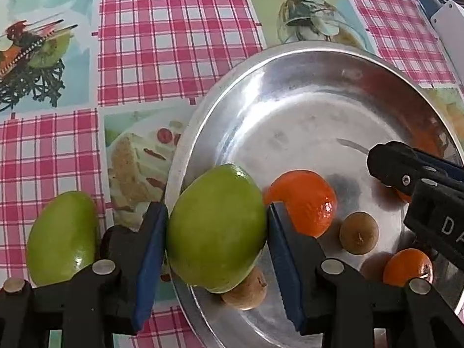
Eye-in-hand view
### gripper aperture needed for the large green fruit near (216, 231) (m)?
0.036

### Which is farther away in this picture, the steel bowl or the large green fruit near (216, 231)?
steel bowl

